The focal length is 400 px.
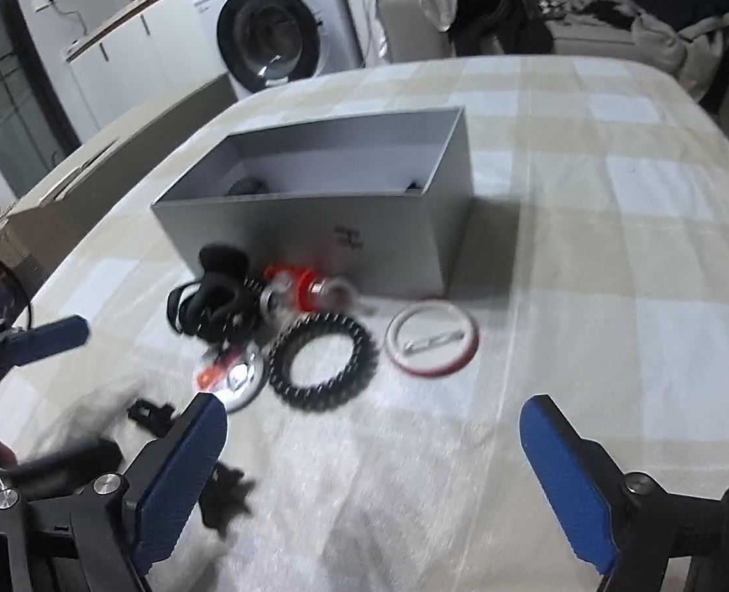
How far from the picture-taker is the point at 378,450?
0.511 feet

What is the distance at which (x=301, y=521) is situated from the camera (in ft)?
0.46

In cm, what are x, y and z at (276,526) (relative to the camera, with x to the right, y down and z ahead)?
(-3.6, 9.3, 14.1)

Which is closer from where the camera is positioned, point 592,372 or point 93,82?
point 592,372

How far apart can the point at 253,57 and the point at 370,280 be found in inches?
61.14

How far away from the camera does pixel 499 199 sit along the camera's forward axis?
0.25 meters

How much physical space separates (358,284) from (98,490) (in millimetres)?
167

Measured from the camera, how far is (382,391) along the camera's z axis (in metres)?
0.17

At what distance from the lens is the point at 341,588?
11.8 centimetres

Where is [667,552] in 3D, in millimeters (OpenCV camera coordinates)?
(52, 45, 44)

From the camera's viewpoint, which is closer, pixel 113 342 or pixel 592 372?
pixel 592 372

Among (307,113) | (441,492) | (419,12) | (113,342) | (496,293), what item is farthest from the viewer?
(419,12)

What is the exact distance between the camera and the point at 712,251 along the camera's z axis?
170mm

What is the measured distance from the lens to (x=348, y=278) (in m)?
0.21

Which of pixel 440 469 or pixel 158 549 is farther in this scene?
pixel 440 469

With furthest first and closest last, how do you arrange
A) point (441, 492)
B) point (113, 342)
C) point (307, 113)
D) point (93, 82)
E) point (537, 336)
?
point (93, 82), point (307, 113), point (113, 342), point (537, 336), point (441, 492)

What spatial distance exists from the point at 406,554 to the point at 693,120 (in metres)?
0.43

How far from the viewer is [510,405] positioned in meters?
0.15

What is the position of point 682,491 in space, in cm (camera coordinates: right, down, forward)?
(11.9, 7.5, 10.3)

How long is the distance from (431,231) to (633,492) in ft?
0.43

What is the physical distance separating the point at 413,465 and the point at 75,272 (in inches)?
15.47

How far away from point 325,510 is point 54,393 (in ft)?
0.75

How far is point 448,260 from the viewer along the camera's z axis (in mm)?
202
